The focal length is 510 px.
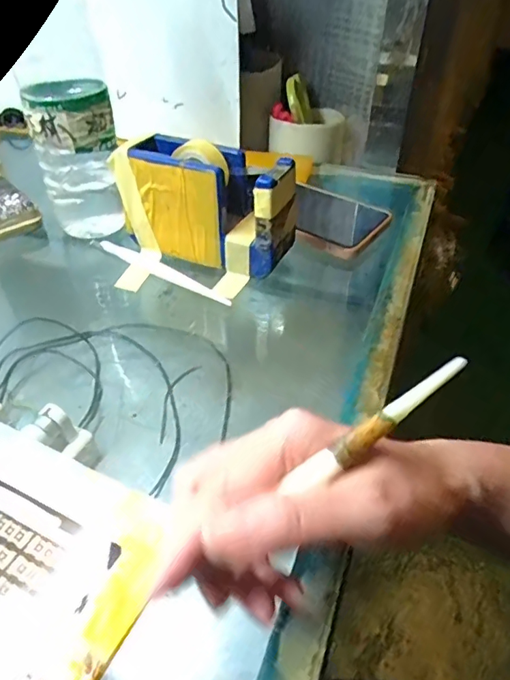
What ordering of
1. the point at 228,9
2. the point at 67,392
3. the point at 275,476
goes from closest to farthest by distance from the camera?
the point at 275,476 → the point at 228,9 → the point at 67,392

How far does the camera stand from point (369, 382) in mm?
317

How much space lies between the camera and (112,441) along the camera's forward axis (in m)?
0.490

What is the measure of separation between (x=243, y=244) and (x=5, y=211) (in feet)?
0.787

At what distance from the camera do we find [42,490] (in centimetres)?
25.1

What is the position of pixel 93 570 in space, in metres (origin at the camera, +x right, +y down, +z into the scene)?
(-0.070, 0.100, 0.221)

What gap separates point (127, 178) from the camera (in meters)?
0.389

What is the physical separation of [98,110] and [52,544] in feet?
1.010

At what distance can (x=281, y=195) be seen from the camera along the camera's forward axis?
1.156 ft

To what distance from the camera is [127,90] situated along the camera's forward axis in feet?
1.888

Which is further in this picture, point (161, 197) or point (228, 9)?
point (228, 9)

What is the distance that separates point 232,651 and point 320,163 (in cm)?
48.4

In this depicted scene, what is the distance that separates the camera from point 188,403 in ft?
1.712

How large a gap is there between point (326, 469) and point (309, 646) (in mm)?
82

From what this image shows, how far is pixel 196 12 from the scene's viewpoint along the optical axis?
1.622 feet

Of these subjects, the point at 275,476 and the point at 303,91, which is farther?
the point at 303,91

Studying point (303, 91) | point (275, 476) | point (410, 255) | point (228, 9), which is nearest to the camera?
point (275, 476)

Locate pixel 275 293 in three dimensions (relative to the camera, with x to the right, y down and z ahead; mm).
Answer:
(26, -61, 666)

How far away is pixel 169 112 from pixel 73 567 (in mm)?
495

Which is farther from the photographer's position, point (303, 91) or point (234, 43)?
point (303, 91)

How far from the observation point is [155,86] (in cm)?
55.9

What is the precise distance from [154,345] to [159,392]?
74 millimetres

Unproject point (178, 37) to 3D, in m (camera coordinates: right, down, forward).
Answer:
(-0.077, -0.305, 0.516)
